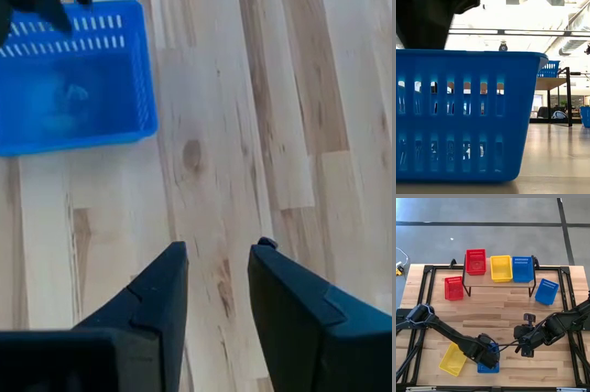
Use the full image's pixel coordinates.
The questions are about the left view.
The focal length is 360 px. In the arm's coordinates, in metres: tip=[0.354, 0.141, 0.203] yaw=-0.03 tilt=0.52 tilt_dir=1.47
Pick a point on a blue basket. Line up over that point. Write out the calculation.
Blue basket: at (53, 89)
Where the gripper would land: (185, 254)
Gap right in the image ~ -0.121 m
Gap up in the image ~ 0.146 m
Image right, in the arm's axes = (cos(yaw), sin(yaw)) = (cos(-0.03), sin(-0.03)) = (1.000, -0.030)
Image up, in the arm's axes = (-sin(yaw), cos(yaw)) = (0.030, 1.000)
Move = gap right * image right + gap up * image up = -0.121 * (1.000, -0.030) + 0.146 * (0.030, 1.000) = (-0.117, 0.150) m
Goal = tip + move = (0.354, 0.141) + (-0.117, 0.150) = (0.237, 0.291) m
Length of the move = sqrt((-0.117)**2 + 0.150**2) = 0.190 m
Lined up before moving (within 0.02 m)? 0.190 >= 0.02, so no
